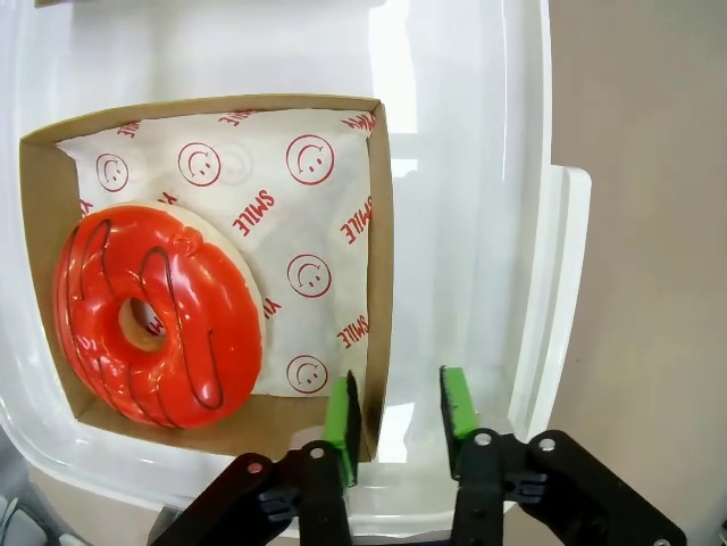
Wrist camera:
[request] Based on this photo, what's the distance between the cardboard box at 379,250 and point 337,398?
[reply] Measured in 3D, the distance from the cardboard box at 379,250 to point 337,398 is 5.3 centimetres.
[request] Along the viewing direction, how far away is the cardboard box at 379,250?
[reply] The estimated depth of the cardboard box at 379,250 from the camera is 14.6 centimetres.
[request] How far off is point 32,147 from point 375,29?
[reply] Point 375,29 and point 32,147 sit about 14.1 centimetres from each other.
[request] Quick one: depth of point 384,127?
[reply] The camera depth at point 384,127 is 13.1 centimetres.
